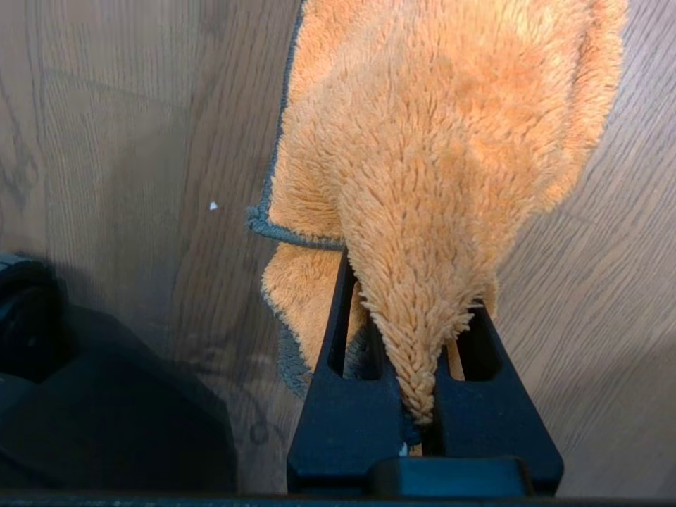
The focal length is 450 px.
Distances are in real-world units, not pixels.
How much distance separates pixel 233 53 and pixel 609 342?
461 millimetres

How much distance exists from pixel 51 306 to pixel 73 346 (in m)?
0.068

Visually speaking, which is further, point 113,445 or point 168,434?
point 168,434

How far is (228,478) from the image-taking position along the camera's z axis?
1.568ft

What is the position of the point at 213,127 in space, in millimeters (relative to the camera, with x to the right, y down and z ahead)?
(-108, -109, 392)

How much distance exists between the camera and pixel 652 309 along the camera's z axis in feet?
1.433

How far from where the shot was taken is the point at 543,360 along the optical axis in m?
0.473

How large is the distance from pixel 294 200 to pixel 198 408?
43.5cm

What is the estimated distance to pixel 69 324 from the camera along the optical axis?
0.500 meters

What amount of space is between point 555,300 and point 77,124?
1.565 ft

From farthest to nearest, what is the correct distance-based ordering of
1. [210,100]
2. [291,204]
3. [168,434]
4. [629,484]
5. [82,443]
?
[629,484], [168,434], [210,100], [82,443], [291,204]

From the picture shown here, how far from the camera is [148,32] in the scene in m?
0.363

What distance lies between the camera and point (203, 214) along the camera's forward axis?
428mm

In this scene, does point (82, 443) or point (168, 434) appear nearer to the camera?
point (82, 443)

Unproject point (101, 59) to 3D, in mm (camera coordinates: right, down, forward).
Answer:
(-196, -160, 376)

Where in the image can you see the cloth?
(446, 140)

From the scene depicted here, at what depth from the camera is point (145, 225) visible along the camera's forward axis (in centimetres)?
43.8

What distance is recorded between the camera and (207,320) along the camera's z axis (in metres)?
0.480
